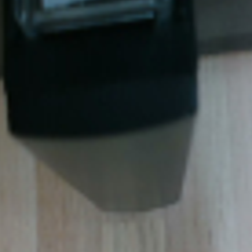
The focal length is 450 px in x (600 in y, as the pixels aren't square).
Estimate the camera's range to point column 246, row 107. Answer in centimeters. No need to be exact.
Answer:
23 cm
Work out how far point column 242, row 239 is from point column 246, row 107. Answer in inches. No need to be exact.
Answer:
2 in
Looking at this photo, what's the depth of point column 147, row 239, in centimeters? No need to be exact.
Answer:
22 cm
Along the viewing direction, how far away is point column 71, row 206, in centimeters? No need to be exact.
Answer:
23 cm
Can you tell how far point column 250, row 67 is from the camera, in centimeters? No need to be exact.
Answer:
23 cm
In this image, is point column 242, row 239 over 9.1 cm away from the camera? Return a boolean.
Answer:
True
